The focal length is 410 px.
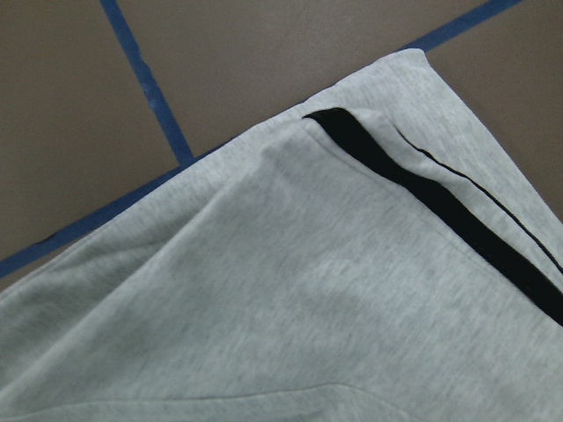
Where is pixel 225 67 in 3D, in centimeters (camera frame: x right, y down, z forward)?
(-3.5, -8.8, 25.0)

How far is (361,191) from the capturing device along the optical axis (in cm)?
21.7

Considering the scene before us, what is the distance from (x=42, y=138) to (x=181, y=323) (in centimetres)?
15.5

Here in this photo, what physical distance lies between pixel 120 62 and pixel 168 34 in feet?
0.117

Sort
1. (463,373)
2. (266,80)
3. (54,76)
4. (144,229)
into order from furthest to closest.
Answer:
1. (54,76)
2. (266,80)
3. (144,229)
4. (463,373)

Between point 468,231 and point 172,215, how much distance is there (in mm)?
154

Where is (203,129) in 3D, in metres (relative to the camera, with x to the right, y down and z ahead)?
(-0.047, -0.048, 0.243)

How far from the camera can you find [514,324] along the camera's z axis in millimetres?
193

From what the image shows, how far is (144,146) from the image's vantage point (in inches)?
9.67

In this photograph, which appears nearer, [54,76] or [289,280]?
[289,280]

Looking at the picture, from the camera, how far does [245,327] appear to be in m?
0.198

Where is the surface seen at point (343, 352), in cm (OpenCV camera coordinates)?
(2.9, 6.8, 19.3)

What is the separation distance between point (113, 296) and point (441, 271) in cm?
16.5

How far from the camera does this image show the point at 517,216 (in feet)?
0.681

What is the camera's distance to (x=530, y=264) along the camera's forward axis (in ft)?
0.651

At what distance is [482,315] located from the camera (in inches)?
7.65

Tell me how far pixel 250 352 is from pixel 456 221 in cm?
12.2

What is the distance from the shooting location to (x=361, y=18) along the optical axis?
245 millimetres

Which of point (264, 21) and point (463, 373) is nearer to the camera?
point (463, 373)

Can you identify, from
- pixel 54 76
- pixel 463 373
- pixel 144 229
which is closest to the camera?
pixel 463 373

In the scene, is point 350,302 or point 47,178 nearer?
point 350,302

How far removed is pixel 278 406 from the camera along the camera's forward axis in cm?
18.9

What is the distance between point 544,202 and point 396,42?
120 millimetres
